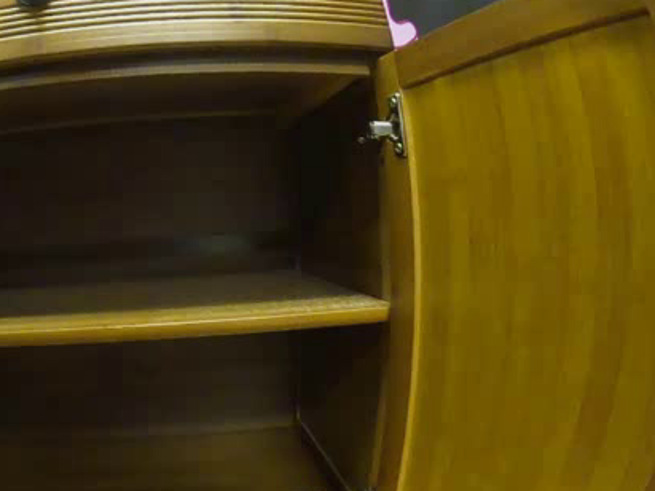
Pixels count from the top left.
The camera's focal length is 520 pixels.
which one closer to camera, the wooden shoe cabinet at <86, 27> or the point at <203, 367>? wooden shoe cabinet at <86, 27>
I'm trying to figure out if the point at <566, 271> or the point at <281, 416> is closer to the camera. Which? point at <566, 271>
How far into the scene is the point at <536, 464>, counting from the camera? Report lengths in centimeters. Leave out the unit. 26.9
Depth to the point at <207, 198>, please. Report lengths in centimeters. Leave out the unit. 74.5
